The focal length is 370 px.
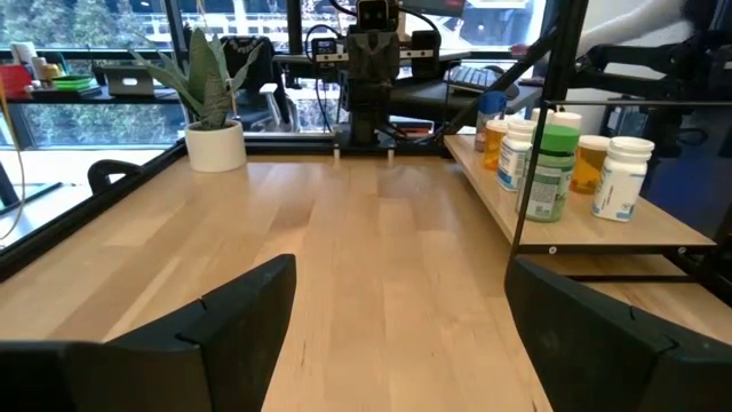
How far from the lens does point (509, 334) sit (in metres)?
0.309

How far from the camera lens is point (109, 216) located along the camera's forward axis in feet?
1.665

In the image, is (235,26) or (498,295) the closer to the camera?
(498,295)

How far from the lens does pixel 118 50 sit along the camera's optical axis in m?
2.329

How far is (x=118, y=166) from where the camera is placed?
60.6cm

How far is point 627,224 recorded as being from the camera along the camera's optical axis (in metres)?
0.399

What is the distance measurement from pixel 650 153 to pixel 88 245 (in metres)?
0.637

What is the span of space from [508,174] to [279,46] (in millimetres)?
2131

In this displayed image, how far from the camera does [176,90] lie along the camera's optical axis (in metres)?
0.608

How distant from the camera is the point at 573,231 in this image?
38.6 centimetres

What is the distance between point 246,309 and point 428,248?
14.97 inches

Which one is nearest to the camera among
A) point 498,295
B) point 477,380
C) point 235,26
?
point 477,380

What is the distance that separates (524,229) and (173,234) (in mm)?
421

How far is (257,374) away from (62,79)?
1907 millimetres

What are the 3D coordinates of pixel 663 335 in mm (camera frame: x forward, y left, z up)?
(61, -50, -21)

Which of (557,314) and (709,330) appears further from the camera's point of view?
(709,330)

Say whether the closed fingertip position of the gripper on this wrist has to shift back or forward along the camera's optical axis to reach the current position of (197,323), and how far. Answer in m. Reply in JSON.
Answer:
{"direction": "back", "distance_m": 0.044}

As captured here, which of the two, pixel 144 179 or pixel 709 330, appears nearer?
pixel 709 330

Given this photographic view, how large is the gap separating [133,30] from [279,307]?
2.953 m

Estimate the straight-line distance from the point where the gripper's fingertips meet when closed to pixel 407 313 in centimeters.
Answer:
23.7

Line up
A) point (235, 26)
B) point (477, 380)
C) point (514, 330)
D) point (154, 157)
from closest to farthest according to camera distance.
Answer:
point (477, 380), point (514, 330), point (154, 157), point (235, 26)

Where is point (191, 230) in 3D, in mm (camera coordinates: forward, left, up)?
(474, 228, -28)

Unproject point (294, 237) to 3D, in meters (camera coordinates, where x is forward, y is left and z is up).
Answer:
(0.462, 0.093, -0.035)

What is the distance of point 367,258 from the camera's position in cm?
42.0

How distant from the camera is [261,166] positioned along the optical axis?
2.360 feet

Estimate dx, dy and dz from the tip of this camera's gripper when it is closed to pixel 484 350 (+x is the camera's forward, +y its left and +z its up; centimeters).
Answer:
(18.3, -8.1, -9.3)

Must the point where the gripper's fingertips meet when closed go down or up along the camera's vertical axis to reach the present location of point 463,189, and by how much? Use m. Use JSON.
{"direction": "up", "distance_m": 0.052}
